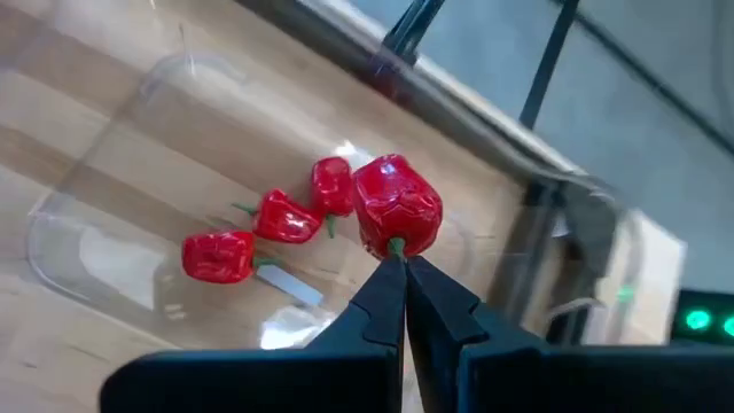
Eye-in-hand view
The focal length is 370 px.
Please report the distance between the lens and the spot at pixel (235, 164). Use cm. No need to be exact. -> 22
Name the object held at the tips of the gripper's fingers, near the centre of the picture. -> A toy pepper
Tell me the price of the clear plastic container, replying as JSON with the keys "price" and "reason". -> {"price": null, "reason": "The price can't be told from the photo."}
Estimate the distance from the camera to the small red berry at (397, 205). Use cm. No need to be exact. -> 12
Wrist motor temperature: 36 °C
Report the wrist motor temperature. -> 36 °C
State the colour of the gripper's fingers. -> The gripper's fingers are black.
